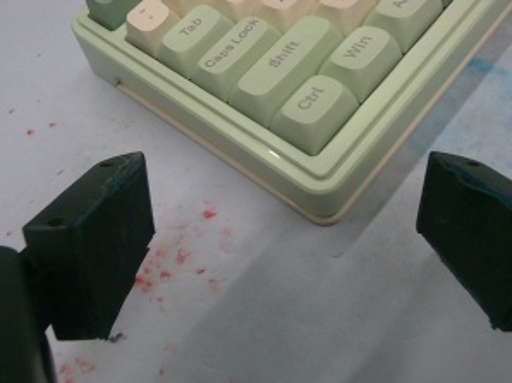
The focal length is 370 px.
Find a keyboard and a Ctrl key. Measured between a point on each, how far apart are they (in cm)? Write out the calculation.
Keyboard: at (298, 78), depth: about 11.7 cm
Ctrl key: at (320, 107), depth: about 10.7 cm
Difference in the image plane: about 1.3 cm
Depth difference = 11.7 - 10.7 = 1.0 cm
Total distance = sqrt(difference in the image plane^2 + depth difference^2) = sqrt(1.3^2 + 1.0^2) = 1.6 cm
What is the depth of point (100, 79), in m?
0.18
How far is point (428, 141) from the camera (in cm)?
12.7
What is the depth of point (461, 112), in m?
0.13
